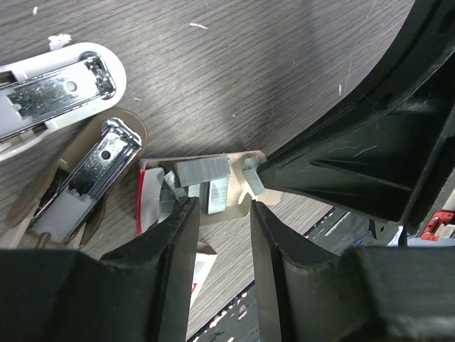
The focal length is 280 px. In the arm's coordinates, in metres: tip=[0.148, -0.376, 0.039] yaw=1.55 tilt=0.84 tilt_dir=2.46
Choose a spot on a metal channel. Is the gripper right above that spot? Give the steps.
Metal channel: pixel (32, 101)
Going straight down, the gripper lands at: (212, 197)
Error right in the picture ≈ -0.078 m
Error up in the picture ≈ 0.052 m
Picture right, in the arm's axes = (cos(yaw), sin(yaw)) = (cos(1.55), sin(1.55)) = (0.021, 1.000)
Picture up, in the arm's axes = (-sin(yaw), cos(yaw)) = (-1.000, 0.021)
Move = error right × picture right + error up × picture up = -0.078 × (0.021, 1.000) + 0.052 × (-1.000, 0.021) = (-0.054, -0.077) m
Goal = tip + move = (0.148, -0.376) + (-0.054, -0.077) = (0.094, -0.453) m
Length of the move = √((-0.054)² + (-0.077)²) = 0.094 m
Lined up (within 0.02 m)? 0.094 ≥ 0.02, so no
